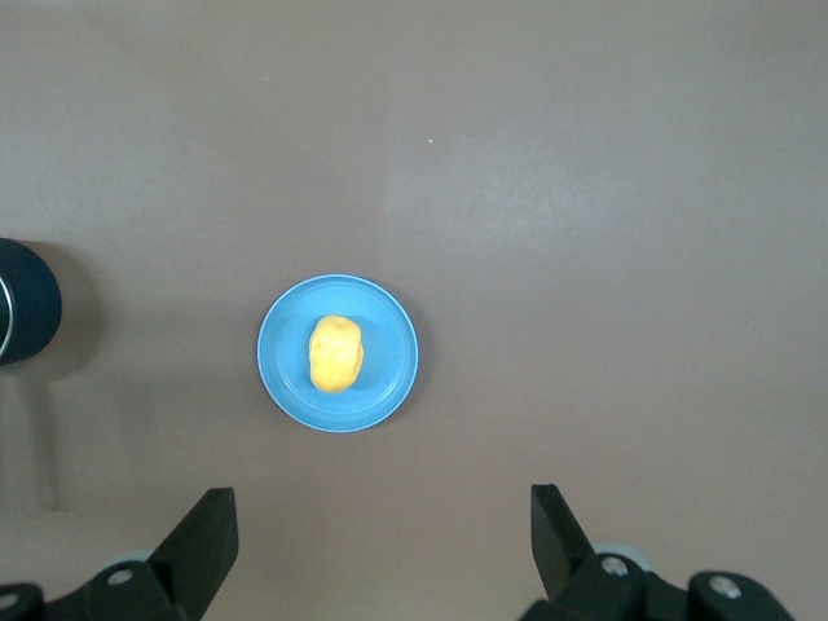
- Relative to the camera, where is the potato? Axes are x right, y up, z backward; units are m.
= (-0.094, -0.049, -0.581)
